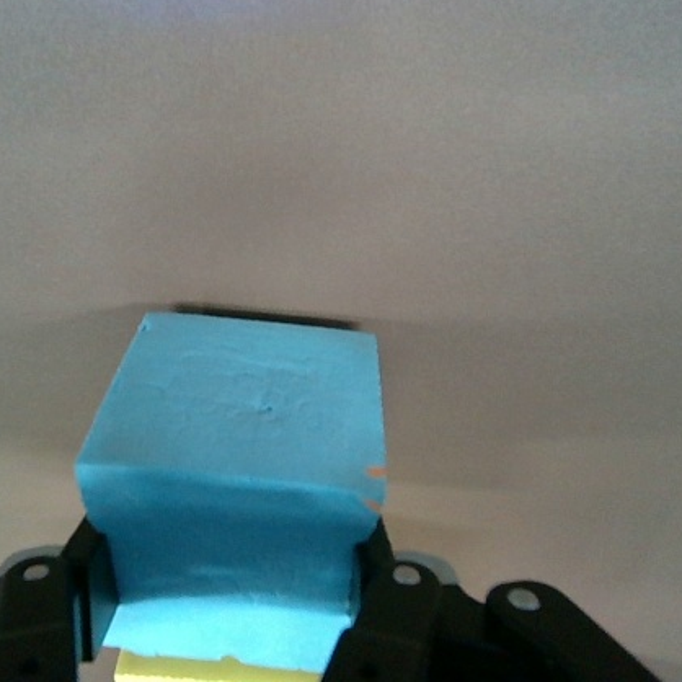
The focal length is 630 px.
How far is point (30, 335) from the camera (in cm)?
18.6
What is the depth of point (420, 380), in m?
0.185
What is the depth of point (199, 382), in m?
0.144
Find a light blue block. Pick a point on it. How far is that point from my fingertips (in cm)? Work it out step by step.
Where the fingertips would meet: at (237, 536), depth ~ 16.4 cm
Light blue block: at (230, 465), depth ~ 12.4 cm
Ahead = object depth - fingertip depth = 12.4 - 16.4 = -4.0 cm
Right of the fingertips ~ 0.1 cm
Down from the fingertips ~ -2.9 cm
Total distance = sqrt(ahead**2 + right**2 + down**2) = sqrt((-4.0)**2 + 0.1**2 + (-2.9)**2) = 4.9 cm
